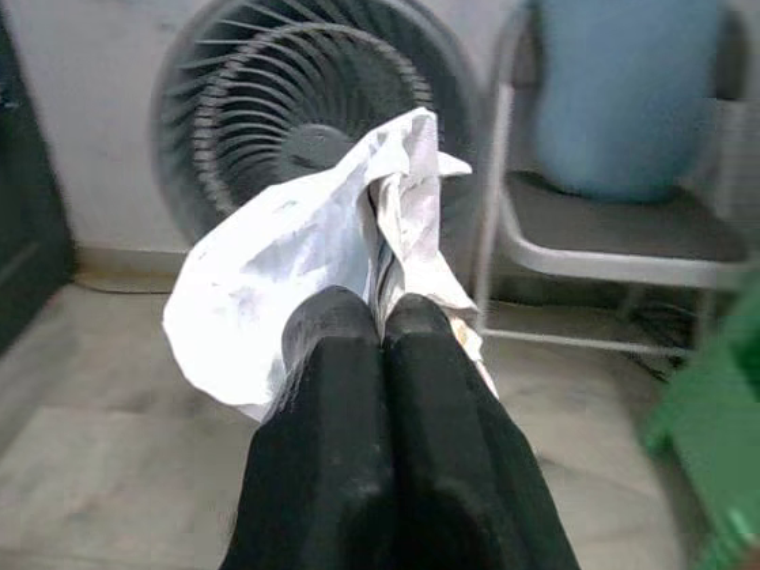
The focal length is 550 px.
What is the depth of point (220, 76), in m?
0.402
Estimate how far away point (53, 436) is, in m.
0.993
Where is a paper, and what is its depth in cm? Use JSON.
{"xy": [310, 261], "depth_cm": 11.7}
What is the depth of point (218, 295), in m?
0.118
